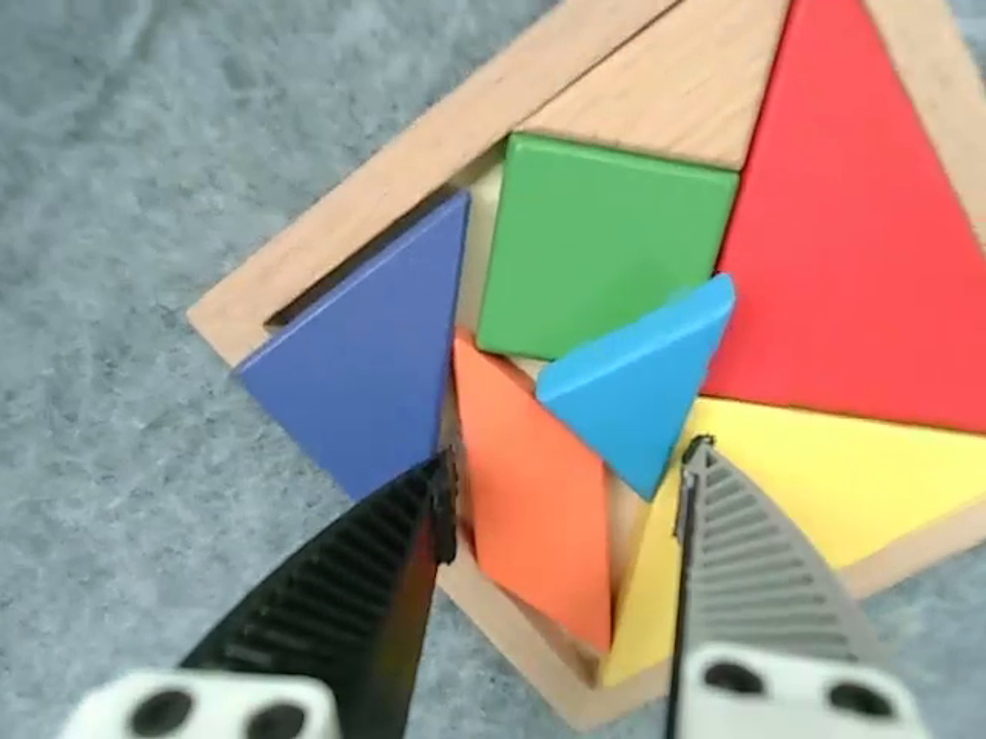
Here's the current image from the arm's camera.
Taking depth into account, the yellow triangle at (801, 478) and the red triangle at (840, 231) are 0.043 meters apart.
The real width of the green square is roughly 0.034 meters.
